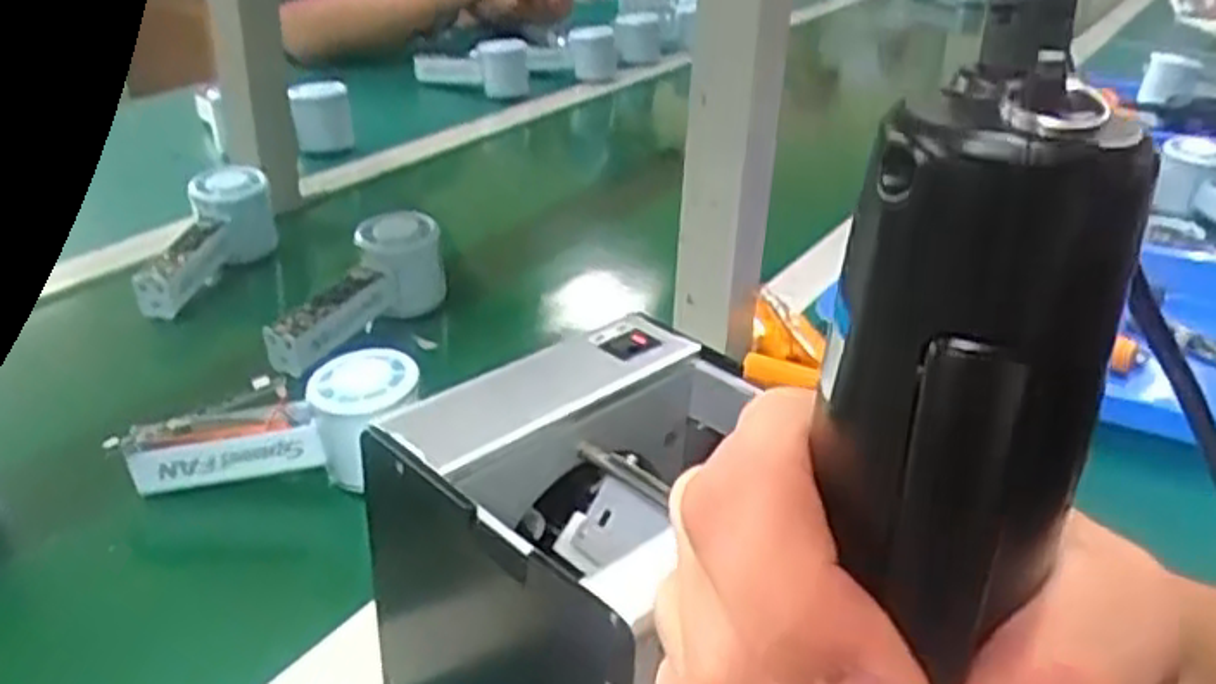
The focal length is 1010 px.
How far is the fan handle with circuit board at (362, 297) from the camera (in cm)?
68.1
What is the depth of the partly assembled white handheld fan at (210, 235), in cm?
74.6
